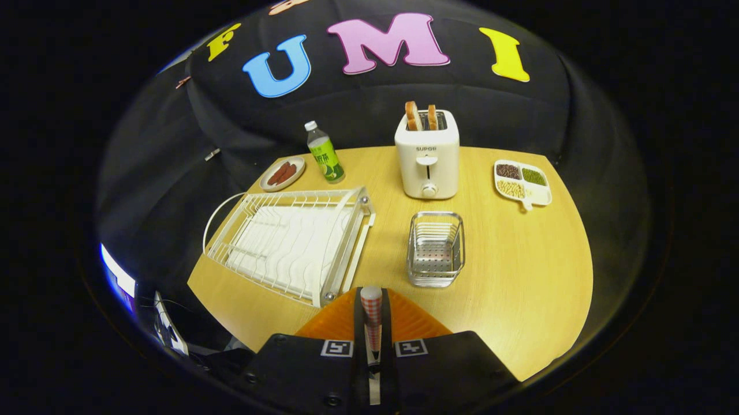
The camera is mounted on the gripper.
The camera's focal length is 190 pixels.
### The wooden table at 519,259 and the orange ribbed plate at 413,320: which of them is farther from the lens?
wooden table

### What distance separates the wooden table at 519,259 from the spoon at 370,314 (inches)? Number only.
11.7

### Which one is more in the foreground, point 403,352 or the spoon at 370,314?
point 403,352

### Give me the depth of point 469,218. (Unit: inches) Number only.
13.7

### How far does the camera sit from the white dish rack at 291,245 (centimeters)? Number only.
40.4

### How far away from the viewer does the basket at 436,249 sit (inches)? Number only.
12.1

